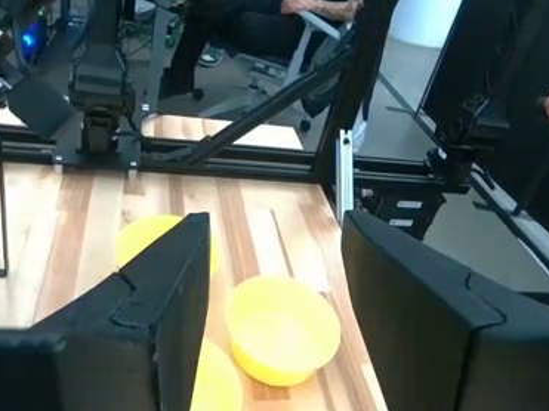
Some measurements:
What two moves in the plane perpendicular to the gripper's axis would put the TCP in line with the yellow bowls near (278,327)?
34 mm to the right; 303 mm down
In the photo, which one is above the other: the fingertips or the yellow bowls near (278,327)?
the fingertips
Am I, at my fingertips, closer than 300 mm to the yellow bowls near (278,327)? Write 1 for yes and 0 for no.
0
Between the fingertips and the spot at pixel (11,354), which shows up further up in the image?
the fingertips
